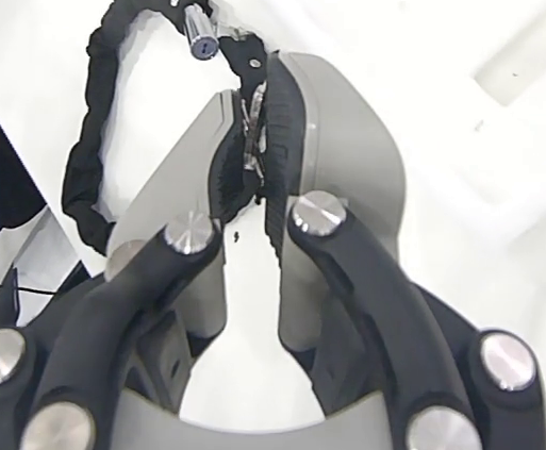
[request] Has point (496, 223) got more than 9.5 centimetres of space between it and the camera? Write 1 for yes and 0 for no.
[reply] 1
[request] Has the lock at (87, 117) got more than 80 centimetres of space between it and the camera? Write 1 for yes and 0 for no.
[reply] 0
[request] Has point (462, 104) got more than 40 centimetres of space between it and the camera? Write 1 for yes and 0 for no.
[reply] 0
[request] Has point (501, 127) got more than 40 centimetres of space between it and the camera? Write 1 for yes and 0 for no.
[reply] 0
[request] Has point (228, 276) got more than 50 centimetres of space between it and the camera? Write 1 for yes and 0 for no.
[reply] 0
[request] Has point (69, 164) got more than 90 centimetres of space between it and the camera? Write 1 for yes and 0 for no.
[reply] 0
